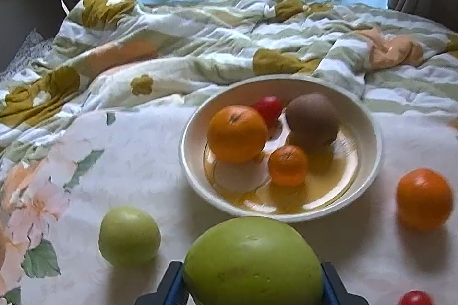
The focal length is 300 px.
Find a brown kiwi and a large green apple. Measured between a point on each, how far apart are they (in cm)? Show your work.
Brown kiwi: pixel (314, 126), depth: about 27.6 cm
Large green apple: pixel (254, 290), depth: about 8.7 cm
Difference in the image plane: about 11.4 cm
Depth difference = 27.6 - 8.7 = 18.9 cm
Total distance = sqrt(difference in the image plane^2 + depth difference^2) = sqrt(11.4^2 + 18.9^2) = 22.1 cm
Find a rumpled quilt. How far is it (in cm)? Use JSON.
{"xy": [201, 35], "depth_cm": 82.6}
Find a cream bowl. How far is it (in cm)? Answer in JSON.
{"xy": [379, 155], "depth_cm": 25.2}
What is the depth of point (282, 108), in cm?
32.1
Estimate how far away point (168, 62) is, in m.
0.727
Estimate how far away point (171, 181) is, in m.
0.303
